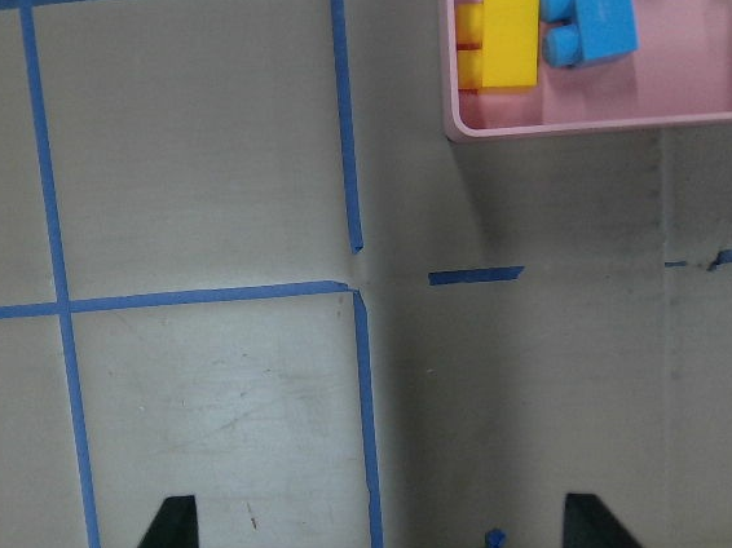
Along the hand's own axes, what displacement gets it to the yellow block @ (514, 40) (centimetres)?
Right 11.3 cm / up 20.3 cm / forward 28.5 cm.

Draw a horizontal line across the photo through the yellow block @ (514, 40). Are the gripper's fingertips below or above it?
Below.

